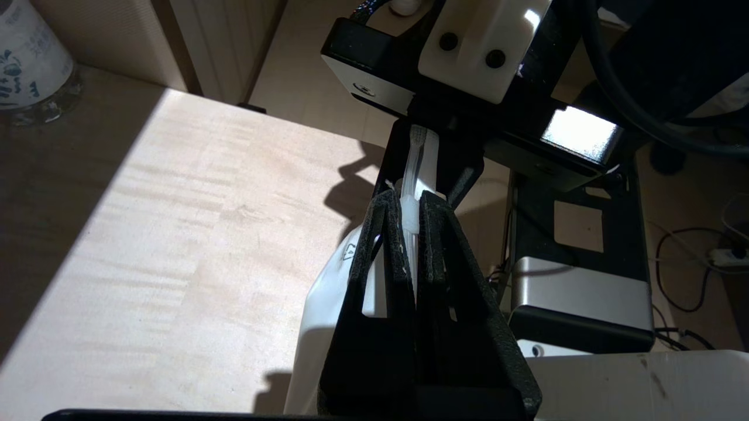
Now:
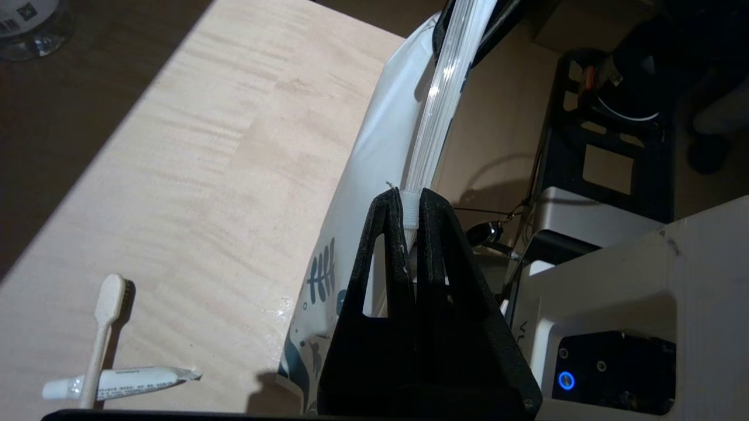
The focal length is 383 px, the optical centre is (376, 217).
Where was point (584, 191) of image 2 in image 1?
[557, 257]
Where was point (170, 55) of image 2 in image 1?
[100, 198]
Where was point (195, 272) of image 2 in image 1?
out of view
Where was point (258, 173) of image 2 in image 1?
[208, 325]
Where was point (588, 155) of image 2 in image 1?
[557, 212]
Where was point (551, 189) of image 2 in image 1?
[525, 260]
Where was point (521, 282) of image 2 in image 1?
hidden
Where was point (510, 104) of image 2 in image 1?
hidden
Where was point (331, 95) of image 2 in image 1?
[281, 217]
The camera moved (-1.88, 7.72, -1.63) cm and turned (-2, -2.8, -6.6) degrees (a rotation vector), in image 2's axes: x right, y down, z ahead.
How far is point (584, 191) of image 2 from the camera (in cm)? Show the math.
In image 1: (557, 257)
Lens distortion: small
Without the rotation = (557, 257) rotated by (2, 2.8, 6.6) degrees = (574, 266)
Disparity in y = 266 - 191 = 75 px
Pixels from centre = 266 - 217 = 49 px
Depth = (focal length · move down - pixels from centre · move ahead) / disparity = (383 · 7.72 - 49 · (-1.63)) / 75 = (2956.76 - (-79.87)) / 75 = 3036.63 / 75 = 40.5 cm
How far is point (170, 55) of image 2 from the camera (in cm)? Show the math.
In image 1: (100, 198)
Lens distortion: small
Without the rotation = (100, 198) rotated by (2, 2.8, 6.6) degrees = (131, 156)
Disparity in y = 156 - 55 = 101 px
Pixels from centre = 156 - 217 = -61 px
Depth = (focal length · move down - pixels from centre · move ahead) / disparity = (383 · 7.72 - (-61) · (-1.63)) / 101 = (2956.76 - 99.43) / 101 = 2857.33 / 101 = 28.3 cm
